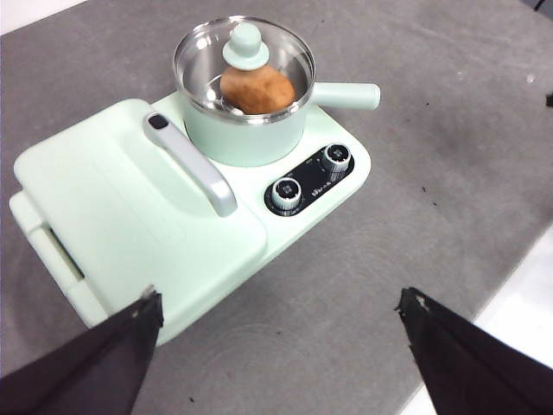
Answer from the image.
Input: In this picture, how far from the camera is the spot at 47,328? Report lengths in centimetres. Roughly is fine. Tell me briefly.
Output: From the viewpoint of this photo, the spot at 47,328 is 43 cm away.
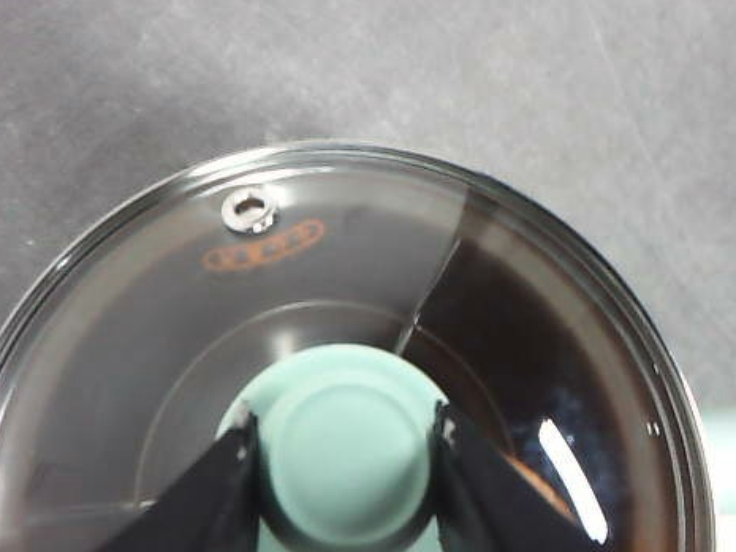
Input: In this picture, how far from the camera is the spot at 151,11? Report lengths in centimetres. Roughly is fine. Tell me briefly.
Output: From the viewpoint of this photo, the spot at 151,11 is 35 cm away.
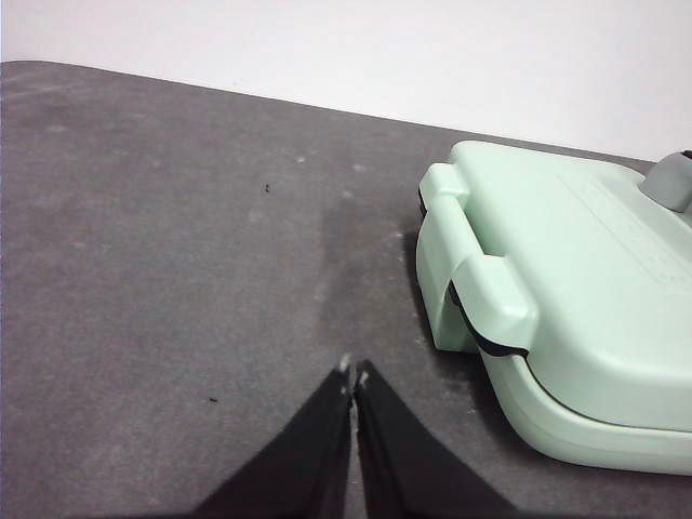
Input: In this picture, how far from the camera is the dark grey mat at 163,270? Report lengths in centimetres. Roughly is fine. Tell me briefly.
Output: From the viewpoint of this photo, the dark grey mat at 163,270 is 33 cm away.
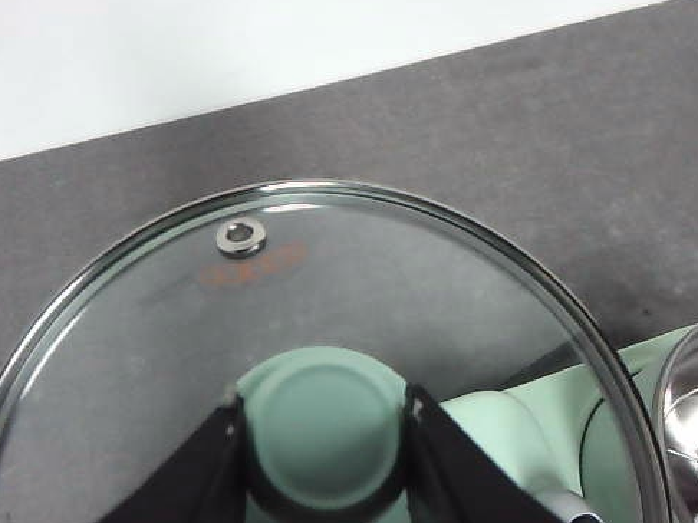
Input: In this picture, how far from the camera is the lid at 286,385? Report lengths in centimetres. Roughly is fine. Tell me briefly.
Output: From the viewpoint of this photo, the lid at 286,385 is 11 cm away.
